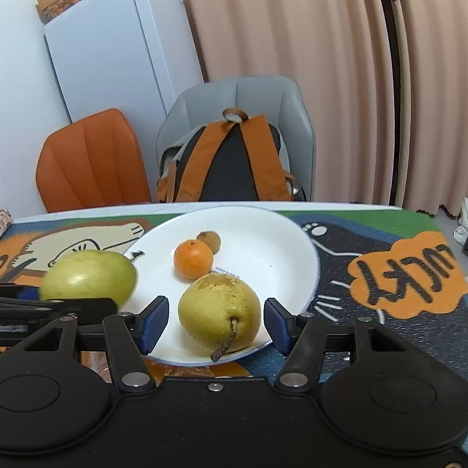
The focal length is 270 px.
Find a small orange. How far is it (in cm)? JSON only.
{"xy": [192, 255], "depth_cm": 27.2}
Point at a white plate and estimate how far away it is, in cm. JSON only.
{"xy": [264, 249], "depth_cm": 29.0}
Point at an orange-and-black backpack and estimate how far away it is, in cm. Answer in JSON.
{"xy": [228, 160], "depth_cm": 62.4}
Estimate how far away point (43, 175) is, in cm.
92.1
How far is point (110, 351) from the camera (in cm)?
6.8
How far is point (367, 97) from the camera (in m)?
1.04
